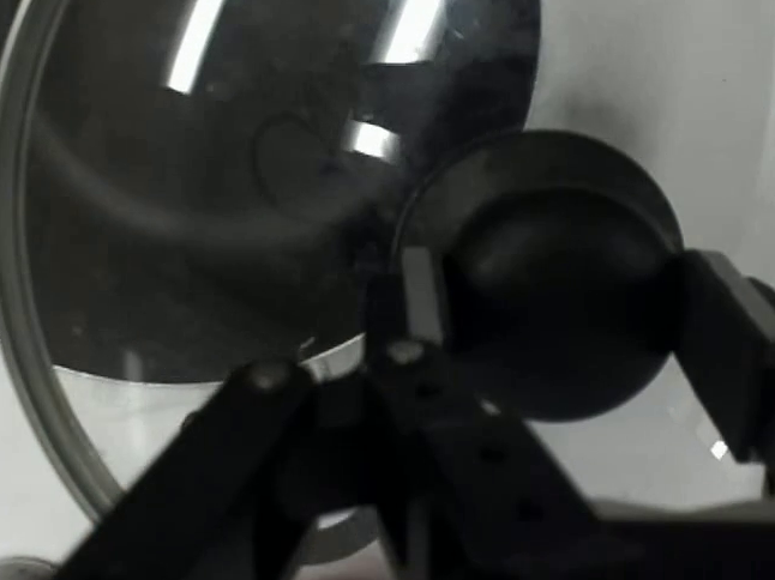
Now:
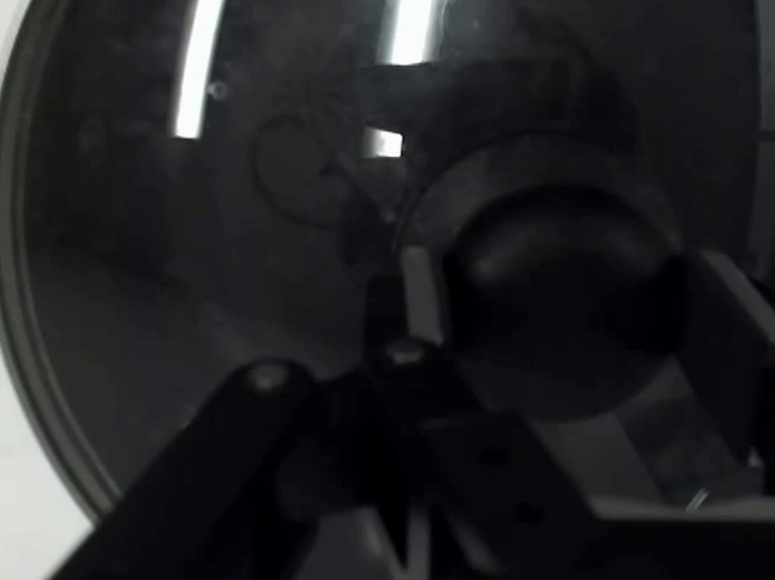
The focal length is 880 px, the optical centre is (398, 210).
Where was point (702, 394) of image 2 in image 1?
on the gripper
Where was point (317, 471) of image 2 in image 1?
on the gripper
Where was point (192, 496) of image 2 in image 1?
on the gripper
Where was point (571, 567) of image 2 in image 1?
on the gripper
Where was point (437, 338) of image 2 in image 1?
on the gripper
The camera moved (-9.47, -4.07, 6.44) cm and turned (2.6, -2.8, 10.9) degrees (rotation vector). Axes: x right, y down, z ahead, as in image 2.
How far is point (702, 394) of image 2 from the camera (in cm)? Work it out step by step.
Match in image 1: it moves with the camera, so can't triangulate
Estimated depth ≈ 15.6 cm
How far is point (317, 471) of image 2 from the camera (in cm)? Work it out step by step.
Match in image 1: it moves with the camera, so can't triangulate
Estimated depth ≈ 11.5 cm
